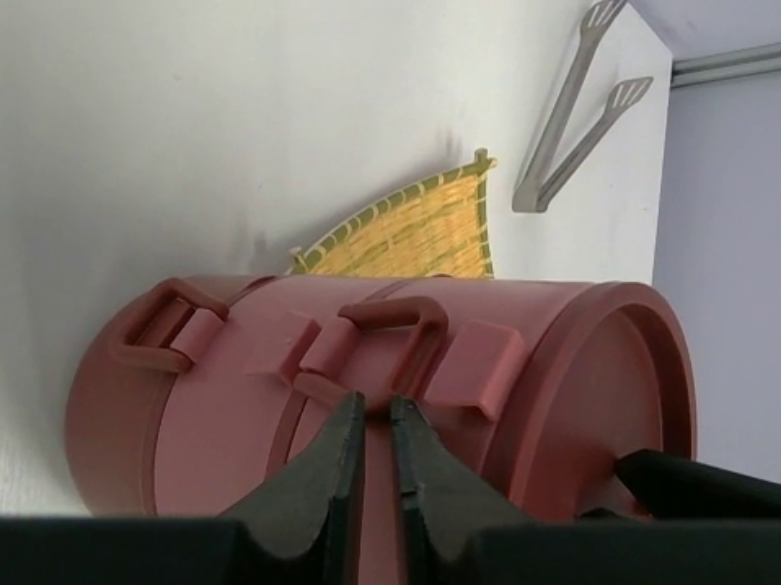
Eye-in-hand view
In the pointing direction, the distance still to close between the jaws and the looped red clip located at x=390, y=323 is 0.03 m.
